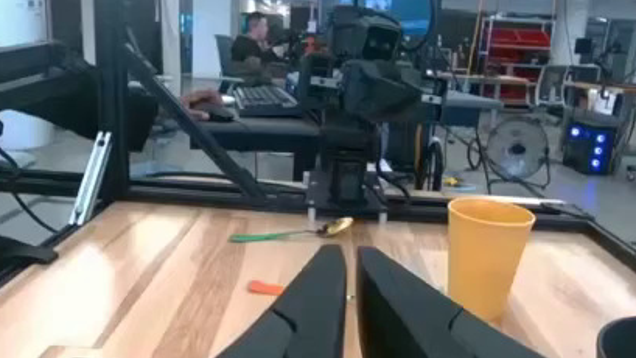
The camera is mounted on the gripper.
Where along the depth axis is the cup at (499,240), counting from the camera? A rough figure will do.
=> roughly 466 mm
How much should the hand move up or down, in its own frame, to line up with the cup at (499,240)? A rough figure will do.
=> down by 161 mm
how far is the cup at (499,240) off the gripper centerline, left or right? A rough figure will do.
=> right by 171 mm
